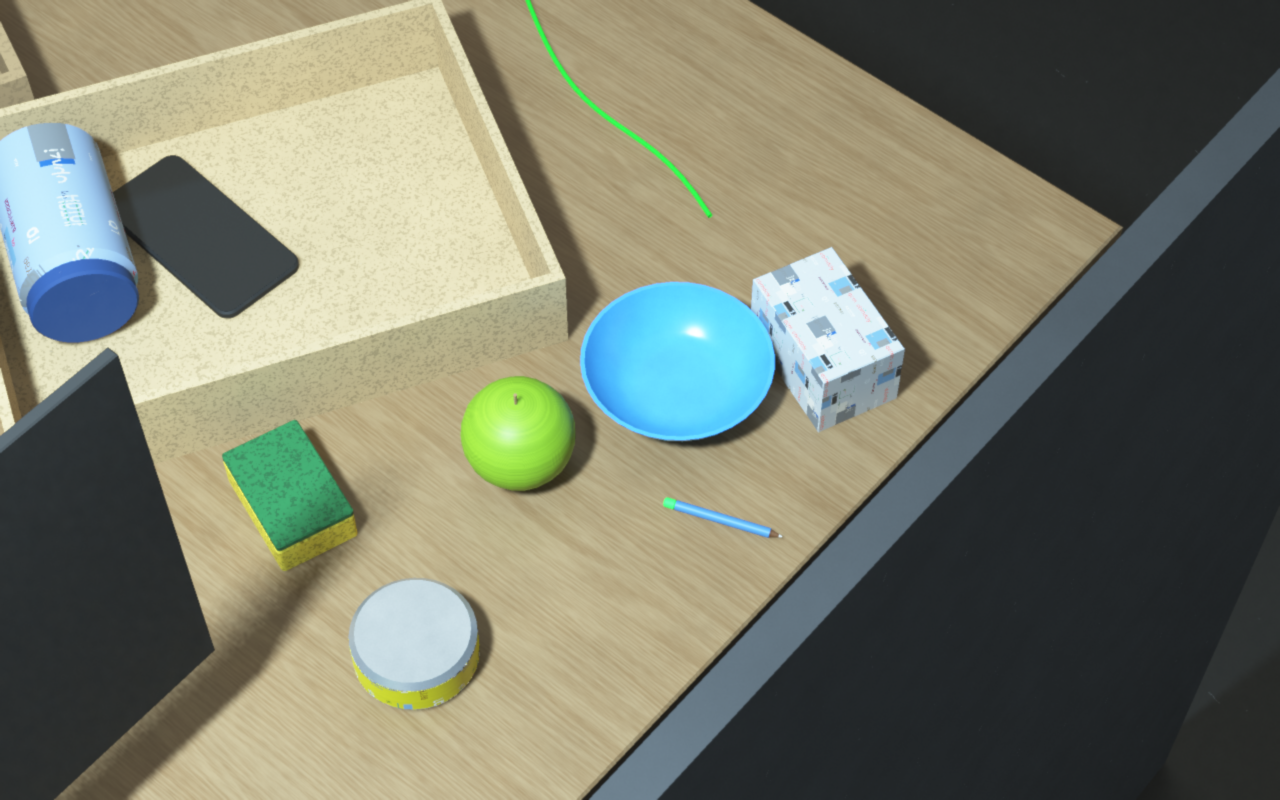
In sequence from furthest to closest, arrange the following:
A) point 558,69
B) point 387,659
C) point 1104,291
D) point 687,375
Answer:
point 558,69 > point 687,375 > point 387,659 > point 1104,291

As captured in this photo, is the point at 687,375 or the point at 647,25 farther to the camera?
the point at 647,25

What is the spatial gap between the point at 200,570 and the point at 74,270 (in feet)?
0.768

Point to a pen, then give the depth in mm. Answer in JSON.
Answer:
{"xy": [719, 518], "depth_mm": 1558}

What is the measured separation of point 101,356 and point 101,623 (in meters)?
0.205

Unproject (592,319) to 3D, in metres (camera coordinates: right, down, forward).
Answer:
(-0.035, -0.060, 1.664)

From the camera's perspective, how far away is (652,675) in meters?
1.495

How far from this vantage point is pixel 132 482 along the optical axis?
1224mm

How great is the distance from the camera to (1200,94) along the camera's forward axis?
272.8 cm

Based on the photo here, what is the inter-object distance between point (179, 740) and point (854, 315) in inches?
21.61

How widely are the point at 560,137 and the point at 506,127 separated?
4.4 cm

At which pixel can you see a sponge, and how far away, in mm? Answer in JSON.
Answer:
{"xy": [290, 495], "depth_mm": 1536}

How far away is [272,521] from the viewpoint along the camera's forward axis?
152.5cm

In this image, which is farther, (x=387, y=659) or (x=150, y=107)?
(x=150, y=107)

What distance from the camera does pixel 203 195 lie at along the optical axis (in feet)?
5.634

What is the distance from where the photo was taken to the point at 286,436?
5.132 ft

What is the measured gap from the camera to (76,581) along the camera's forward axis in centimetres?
123.4

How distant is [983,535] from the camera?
1057 mm

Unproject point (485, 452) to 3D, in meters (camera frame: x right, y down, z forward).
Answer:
(-0.106, 0.036, 1.530)
